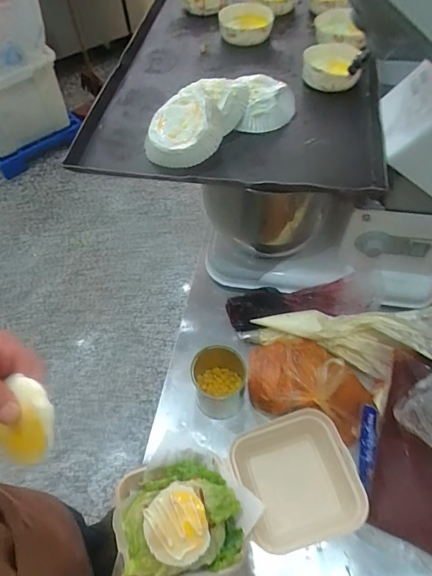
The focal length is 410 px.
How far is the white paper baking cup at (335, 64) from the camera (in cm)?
63.9
